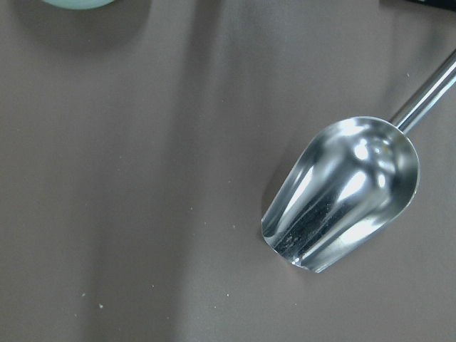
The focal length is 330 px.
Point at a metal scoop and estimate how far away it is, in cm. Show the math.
Pixel: (353, 178)
Endpoints: (342, 121), (406, 207)
Apparent span = √((406 − 342)² + (207 − 121)²) = 107 px
Physical span ≈ 9.0 cm
Distance = focal length × physical span ÷ apparent span = 330 × 9.0 ÷ 107 = 27.8 cm
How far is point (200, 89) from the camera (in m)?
0.314
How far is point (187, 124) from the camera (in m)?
0.312
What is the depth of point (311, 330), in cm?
30.9
